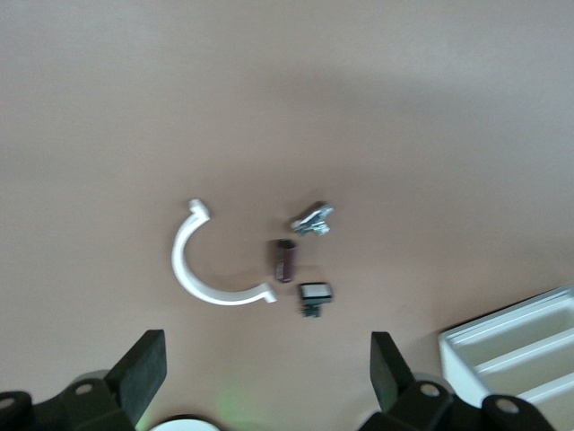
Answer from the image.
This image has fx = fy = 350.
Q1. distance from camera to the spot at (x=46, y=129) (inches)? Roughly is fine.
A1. Approximately 16 in

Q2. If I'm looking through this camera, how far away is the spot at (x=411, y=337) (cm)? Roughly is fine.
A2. Approximately 67 cm

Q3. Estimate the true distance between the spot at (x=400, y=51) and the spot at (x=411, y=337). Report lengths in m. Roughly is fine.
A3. Approximately 0.51 m

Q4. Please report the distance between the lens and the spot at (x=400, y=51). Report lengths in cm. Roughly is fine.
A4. Approximately 44 cm

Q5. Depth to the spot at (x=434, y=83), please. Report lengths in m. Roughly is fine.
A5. Approximately 0.46 m

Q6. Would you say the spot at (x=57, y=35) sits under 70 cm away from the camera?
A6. Yes

